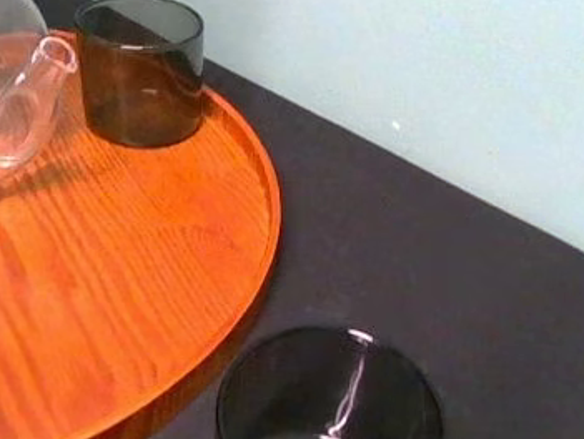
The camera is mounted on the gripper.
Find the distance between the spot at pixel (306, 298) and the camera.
30.2 cm

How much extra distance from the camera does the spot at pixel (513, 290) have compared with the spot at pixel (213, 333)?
5.4 cm

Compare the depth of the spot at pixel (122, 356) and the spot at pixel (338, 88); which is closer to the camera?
the spot at pixel (122, 356)

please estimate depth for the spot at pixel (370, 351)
20.7 cm

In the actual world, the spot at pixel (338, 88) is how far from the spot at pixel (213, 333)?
21.6 cm

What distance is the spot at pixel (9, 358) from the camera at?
24.8 cm

